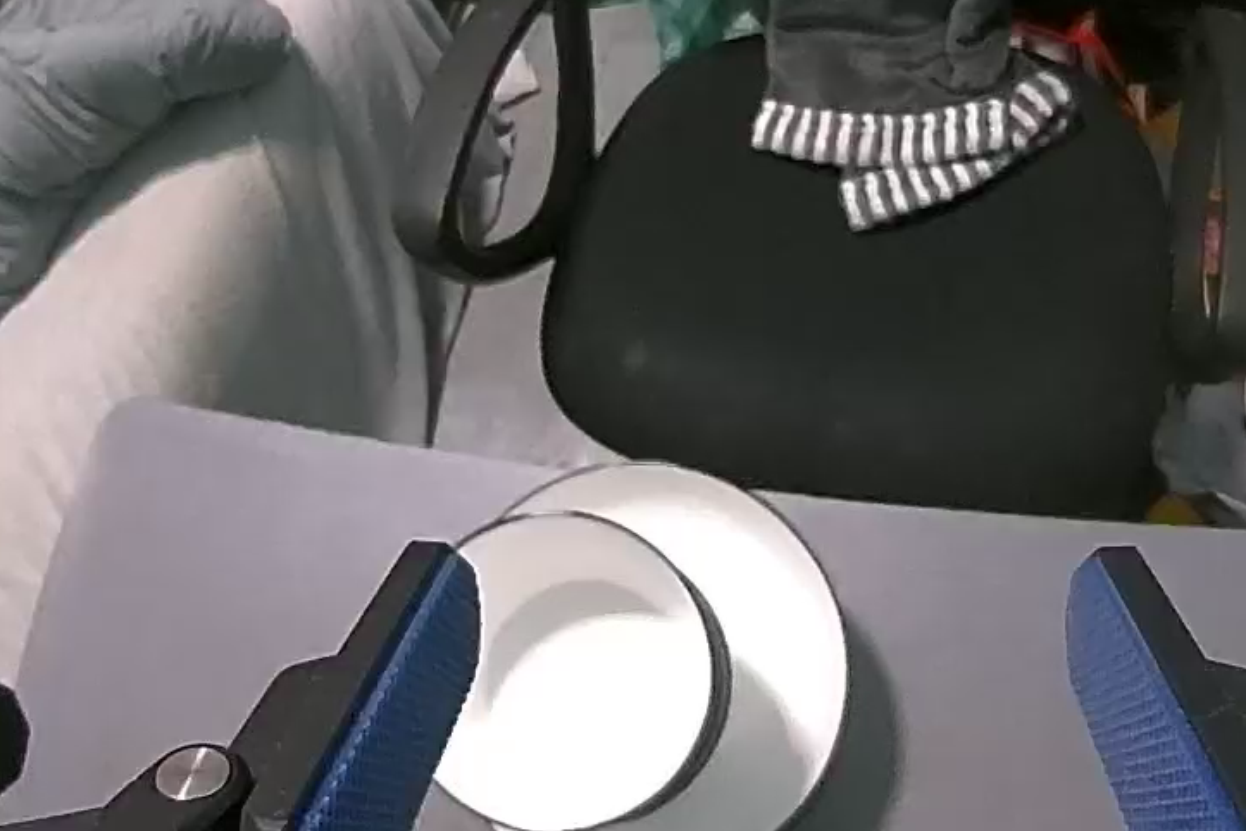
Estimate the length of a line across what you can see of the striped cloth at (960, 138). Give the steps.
Physical span ≈ 20.4 cm
Edge pixels: (815, 163), (1075, 119)
Span in pixels = sqrt((1075 - 815)^2 + (163 - 119)^2) = 264 px
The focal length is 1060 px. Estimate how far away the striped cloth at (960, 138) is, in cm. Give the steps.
Depth = focal length * physical span / span in pixels = 1060 * 20.4 / 264 = 81.9 cm
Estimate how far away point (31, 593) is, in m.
0.756
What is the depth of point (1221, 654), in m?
0.414
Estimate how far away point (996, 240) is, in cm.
76.6
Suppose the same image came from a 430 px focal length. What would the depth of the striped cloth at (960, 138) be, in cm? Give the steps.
Depth = focal length * physical span / span in pixels = 430 * 20.4 / 264 = 33.2 cm
